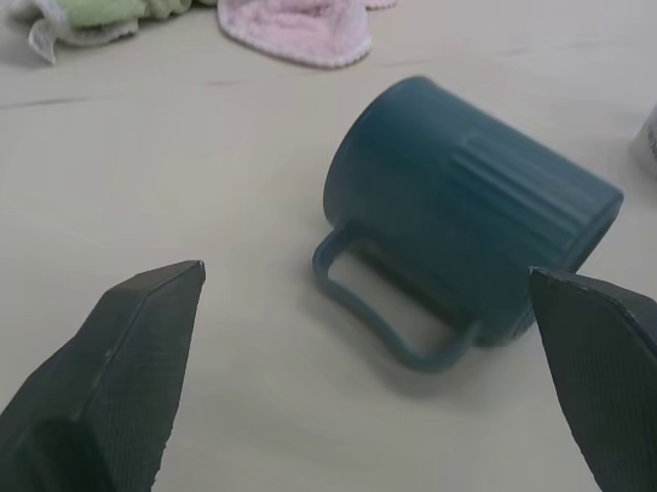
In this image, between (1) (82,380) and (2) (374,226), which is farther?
(2) (374,226)

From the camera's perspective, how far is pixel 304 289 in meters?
0.206

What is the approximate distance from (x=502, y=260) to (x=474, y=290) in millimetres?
15

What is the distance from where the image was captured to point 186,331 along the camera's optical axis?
9.1 cm

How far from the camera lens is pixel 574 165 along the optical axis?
0.177 meters

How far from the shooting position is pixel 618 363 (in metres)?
0.069

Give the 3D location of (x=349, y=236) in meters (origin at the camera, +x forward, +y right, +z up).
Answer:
(0.207, 0.009, 0.004)

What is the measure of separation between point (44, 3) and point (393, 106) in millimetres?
275

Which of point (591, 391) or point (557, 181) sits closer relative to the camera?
point (591, 391)

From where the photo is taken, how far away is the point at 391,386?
175 millimetres

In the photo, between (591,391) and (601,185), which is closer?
(591,391)

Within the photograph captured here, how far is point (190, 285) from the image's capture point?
0.306 ft

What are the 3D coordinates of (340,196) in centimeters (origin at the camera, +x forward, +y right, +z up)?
(20.2, 0.5, 2.1)

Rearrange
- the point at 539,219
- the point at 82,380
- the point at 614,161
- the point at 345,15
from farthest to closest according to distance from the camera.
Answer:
the point at 345,15
the point at 614,161
the point at 539,219
the point at 82,380

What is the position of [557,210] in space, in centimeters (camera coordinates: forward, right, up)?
(16.0, 7.7, 1.2)

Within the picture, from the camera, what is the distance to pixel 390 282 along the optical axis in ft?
0.695

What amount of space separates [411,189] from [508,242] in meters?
0.041

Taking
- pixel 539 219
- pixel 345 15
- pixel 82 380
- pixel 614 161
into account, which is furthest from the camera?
pixel 345 15

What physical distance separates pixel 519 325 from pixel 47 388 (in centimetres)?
15.1

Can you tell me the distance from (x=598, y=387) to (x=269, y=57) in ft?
1.227

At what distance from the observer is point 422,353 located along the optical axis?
18.8 cm

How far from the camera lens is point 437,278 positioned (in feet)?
0.595

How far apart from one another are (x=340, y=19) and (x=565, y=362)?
1.338ft
